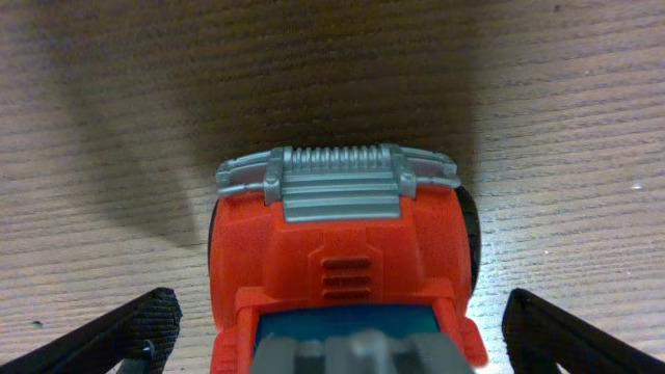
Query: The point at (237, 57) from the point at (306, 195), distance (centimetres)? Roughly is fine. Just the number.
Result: 4
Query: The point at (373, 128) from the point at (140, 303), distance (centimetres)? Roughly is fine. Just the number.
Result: 8
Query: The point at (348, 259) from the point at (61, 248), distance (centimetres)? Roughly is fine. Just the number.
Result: 10
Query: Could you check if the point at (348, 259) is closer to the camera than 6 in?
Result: Yes
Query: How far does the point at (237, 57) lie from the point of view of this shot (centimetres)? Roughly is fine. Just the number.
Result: 9
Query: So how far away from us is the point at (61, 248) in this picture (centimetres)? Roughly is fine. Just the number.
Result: 11
